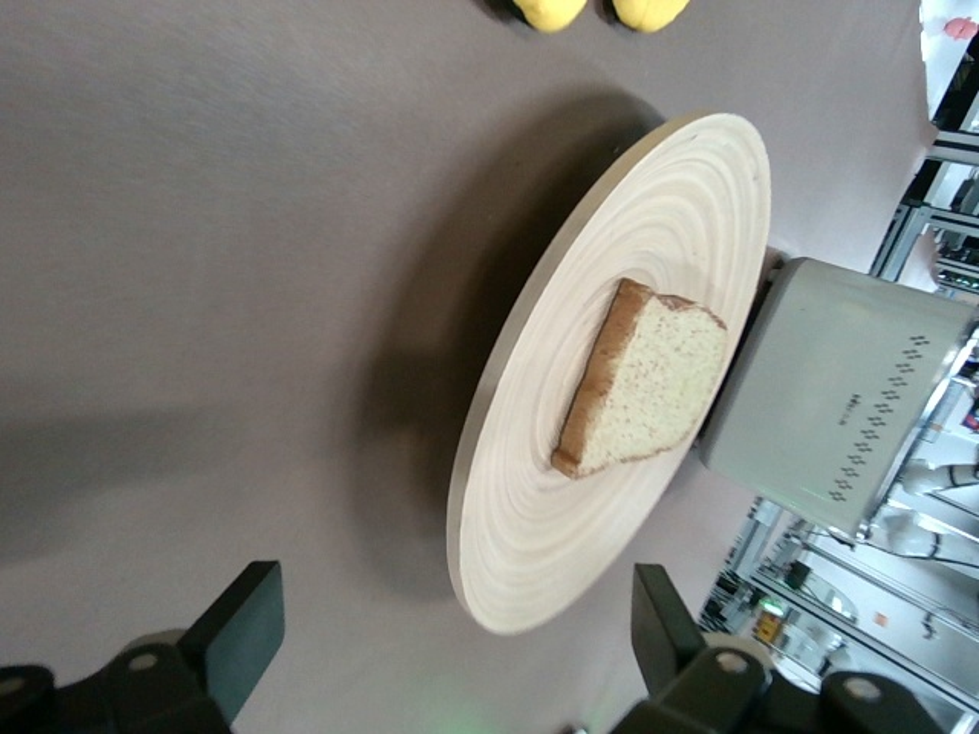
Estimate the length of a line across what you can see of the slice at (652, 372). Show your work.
True span: about 10.5 cm
Opposite edges: (619, 462), (680, 298)
Span in the image = sqrt((680 - 619)^2 + (462 - 298)^2) = 175 px
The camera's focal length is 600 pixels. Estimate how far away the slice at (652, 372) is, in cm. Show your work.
Depth = focal length * true span / span in the image = 600 * 10.5 / 175 = 36.0 cm
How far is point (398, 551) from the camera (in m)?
0.287
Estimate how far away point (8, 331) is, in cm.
13.1
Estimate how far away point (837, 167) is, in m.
0.638
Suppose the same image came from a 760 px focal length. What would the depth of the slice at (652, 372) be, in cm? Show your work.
Depth = focal length * true span / span in the image = 760 * 10.5 / 175 = 45.6 cm
